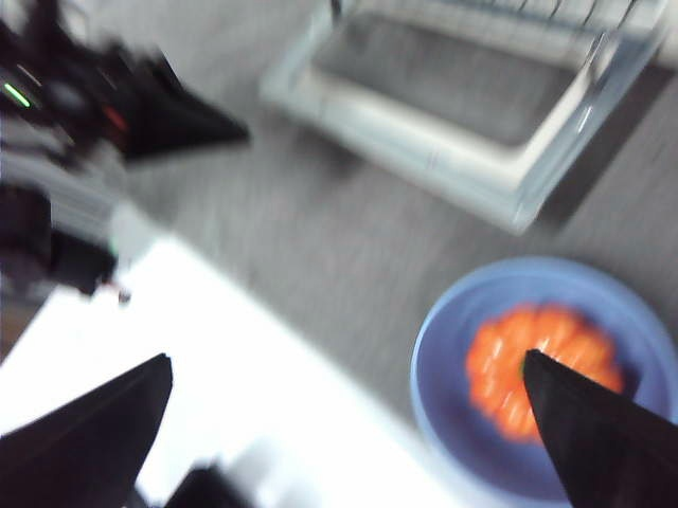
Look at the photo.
Prompt: The bowl at pixel <449, 423> right of the gripper? Reply YES or NO.
Response: YES

Prompt: Measure the sideways offset of the pumpkin at pixel <498, 372> from the jaws.
Response: For the pumpkin at pixel <498, 372>: 0.085 meters to the right.

Prompt: How far is the bowl at pixel <449, 423> from where the picture was taken?
Response: Roughly 0.292 meters.

Prompt: What's the remaining forward stroke to the pumpkin at pixel <498, 372>?
Response: Still 0.125 meters.

Prompt: Please tell me if, in the camera image, the end effector must shift up or down to be aimed at the pumpkin at pixel <498, 372>.
Response: Should be down.

